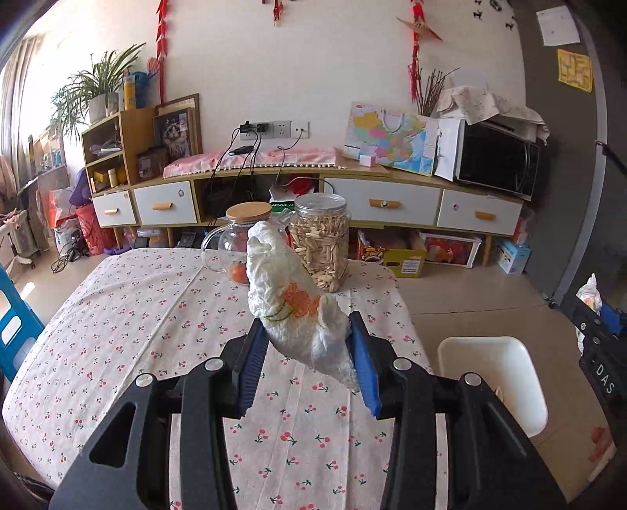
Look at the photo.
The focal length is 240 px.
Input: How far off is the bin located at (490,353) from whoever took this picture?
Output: about 14in
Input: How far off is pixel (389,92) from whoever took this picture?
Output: about 34in
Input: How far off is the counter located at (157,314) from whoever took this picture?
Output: about 14in
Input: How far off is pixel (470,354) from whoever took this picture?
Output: about 15in
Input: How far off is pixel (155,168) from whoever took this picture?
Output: about 40in
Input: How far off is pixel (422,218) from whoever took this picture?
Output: about 36in
